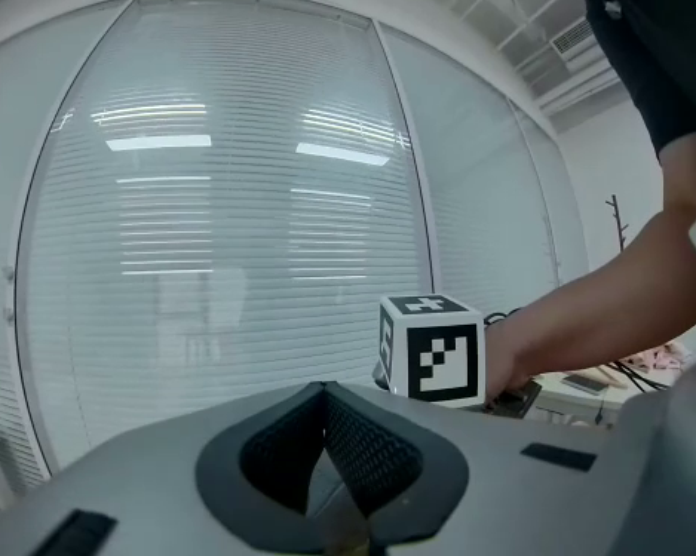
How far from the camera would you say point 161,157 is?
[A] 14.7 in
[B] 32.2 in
A
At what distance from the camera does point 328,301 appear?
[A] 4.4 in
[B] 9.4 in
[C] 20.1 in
C
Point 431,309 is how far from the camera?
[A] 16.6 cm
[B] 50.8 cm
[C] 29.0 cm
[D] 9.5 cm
A
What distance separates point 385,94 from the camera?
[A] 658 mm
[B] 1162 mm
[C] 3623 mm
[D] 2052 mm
A
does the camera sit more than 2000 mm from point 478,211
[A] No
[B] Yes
A
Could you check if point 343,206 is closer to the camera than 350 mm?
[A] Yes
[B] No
B
